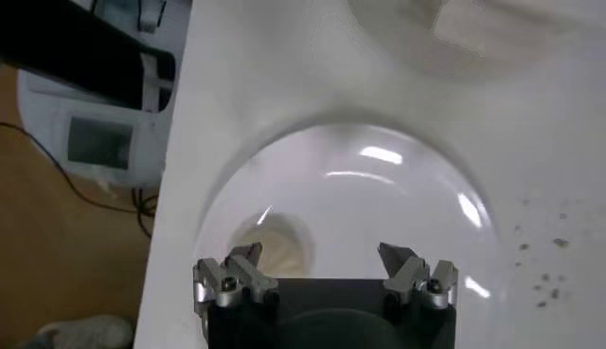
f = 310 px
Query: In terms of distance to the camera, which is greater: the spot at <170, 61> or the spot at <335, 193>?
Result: spot at <170, 61>
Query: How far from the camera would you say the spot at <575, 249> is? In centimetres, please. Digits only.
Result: 34
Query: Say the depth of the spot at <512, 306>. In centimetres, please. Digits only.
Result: 34
